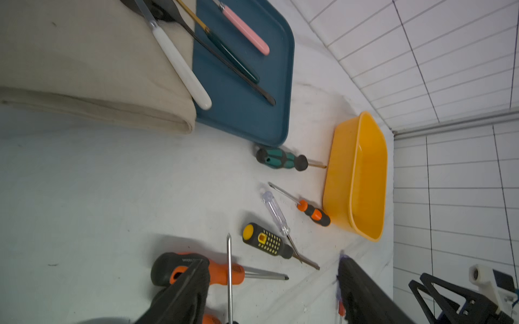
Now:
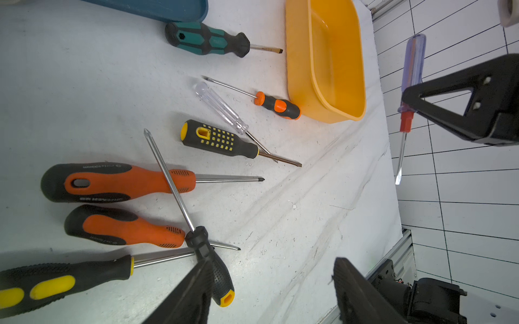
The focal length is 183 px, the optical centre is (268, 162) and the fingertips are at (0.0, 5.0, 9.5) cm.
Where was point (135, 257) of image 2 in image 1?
out of view
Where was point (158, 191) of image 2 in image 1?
[217, 283]
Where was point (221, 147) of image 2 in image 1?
[269, 250]
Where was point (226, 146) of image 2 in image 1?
[273, 250]
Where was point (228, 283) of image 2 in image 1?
out of view
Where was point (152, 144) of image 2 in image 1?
[229, 247]
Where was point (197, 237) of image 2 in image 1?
out of view
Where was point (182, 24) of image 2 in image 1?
[271, 151]
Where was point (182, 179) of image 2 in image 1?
[236, 276]
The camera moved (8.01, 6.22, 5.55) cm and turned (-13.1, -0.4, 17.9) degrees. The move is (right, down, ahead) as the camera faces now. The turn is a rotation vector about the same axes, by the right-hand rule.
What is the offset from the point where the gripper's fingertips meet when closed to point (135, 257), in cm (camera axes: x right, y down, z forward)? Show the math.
Same point in image 1: out of view, so can't triangulate
Depth ≈ 16.7 cm
Right of the camera ≈ -12.2 cm
Down from the camera ≈ 8.2 cm
Offset = (right, down, depth) − fingertips = (-12.2, 8.2, 16.7) − (0.0, 5.0, 9.5) = (-12.2, 3.2, 7.2) cm
Between the fingers? no
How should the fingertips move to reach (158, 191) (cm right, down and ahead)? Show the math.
Same point in image 1: (217, 283)
Lens distortion: small
With the camera's turn undone = (217, 283) rotated by (13.1, 0.4, -17.9) degrees = (253, 238)
Disparity in x = 253 − 158 = 95 px
Pixels from centre = 253 − 268 = -15 px
Depth = (focal length × move right − pixels from centre × move ahead) ÷ disparity = (183 × 8.01 − (-15) × 5.55) ÷ 95 = (1465.83 − (-83.25)) ÷ 95 = 1549.08 ÷ 95 = 16.3 cm
Right of the camera ≈ -9.9 cm
Down from the camera ≈ 2.4 cm
Offset = (right, down, depth) − fingertips = (-9.9, 2.4, 16.3) − (0.0, 5.0, 9.5) = (-9.9, -2.6, 6.8) cm
Between the fingers? no
